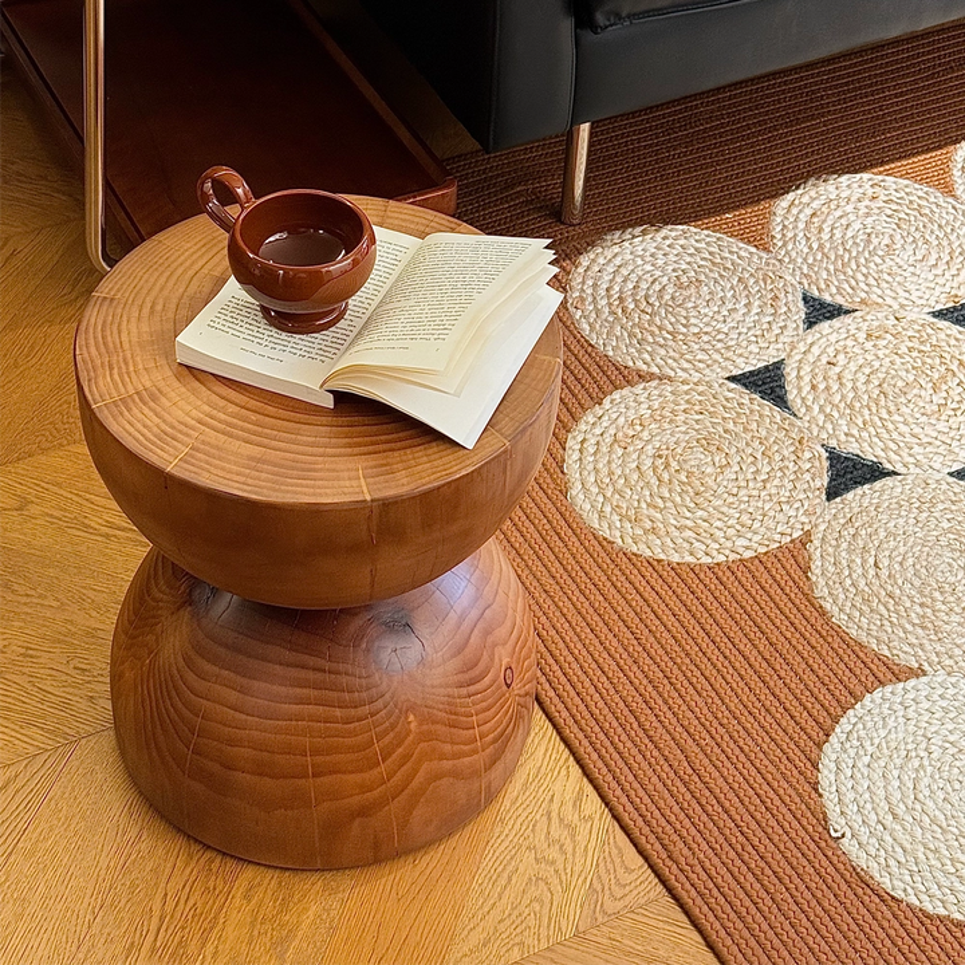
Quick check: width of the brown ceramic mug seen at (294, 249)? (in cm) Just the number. 9.1
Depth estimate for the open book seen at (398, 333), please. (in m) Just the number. 1.376
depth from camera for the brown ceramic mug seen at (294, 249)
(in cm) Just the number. 141.0
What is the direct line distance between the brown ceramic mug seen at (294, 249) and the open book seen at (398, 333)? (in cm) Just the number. 10.1
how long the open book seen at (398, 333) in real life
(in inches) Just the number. 10.3
